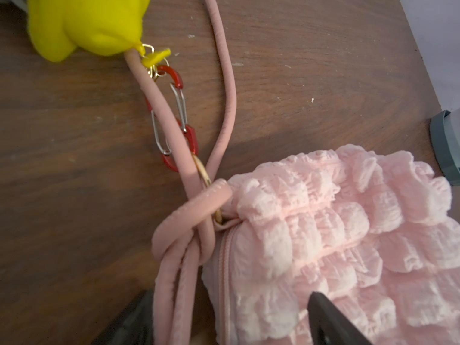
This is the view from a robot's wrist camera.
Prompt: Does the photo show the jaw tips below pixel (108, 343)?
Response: no

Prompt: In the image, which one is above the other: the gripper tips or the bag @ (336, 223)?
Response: the bag @ (336, 223)

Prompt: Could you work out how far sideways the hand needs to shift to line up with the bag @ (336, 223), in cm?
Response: right: 5.8 centimetres

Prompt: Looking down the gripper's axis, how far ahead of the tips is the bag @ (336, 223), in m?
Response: 0.026 metres

